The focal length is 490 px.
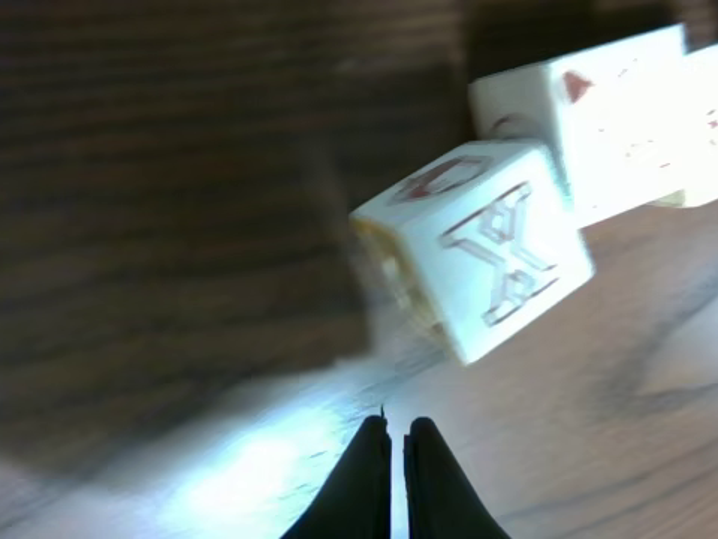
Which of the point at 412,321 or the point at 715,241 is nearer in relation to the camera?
the point at 412,321

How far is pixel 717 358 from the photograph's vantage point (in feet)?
0.49

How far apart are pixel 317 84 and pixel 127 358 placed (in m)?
0.07

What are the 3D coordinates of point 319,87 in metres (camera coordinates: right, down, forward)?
(-0.008, -0.037, 0.099)

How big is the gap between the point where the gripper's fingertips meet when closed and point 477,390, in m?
0.04

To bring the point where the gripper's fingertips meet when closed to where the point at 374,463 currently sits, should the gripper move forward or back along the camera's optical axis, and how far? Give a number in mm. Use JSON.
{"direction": "back", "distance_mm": 22}

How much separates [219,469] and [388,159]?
78mm

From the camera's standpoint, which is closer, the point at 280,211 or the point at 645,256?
the point at 280,211

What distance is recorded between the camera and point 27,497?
0.10 meters

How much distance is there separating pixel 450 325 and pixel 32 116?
0.264ft

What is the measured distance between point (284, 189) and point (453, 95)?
0.140 feet

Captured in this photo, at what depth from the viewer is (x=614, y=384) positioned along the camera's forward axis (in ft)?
0.45

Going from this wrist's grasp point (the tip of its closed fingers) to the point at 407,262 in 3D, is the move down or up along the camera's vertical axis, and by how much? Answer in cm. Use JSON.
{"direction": "up", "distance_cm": 3.5}

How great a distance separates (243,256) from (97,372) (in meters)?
0.04

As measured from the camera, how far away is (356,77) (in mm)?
100

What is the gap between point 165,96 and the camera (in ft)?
0.30

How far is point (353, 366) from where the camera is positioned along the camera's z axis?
0.11 m

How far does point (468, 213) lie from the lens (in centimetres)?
8.1

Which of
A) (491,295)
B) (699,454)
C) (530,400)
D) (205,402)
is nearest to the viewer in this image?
(491,295)

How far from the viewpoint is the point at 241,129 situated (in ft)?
0.32

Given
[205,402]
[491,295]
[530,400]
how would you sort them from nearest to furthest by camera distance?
[491,295], [205,402], [530,400]

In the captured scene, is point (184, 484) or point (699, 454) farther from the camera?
point (699, 454)

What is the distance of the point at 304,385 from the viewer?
0.11 m

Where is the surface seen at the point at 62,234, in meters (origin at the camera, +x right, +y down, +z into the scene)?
(-0.054, -0.006, 0.092)

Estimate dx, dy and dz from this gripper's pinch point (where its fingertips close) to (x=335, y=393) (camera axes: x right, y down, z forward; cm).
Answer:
(-1.2, -0.5, 1.9)

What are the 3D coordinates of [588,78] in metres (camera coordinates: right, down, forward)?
(0.041, -0.034, 0.083)

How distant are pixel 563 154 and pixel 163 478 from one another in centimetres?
10.5
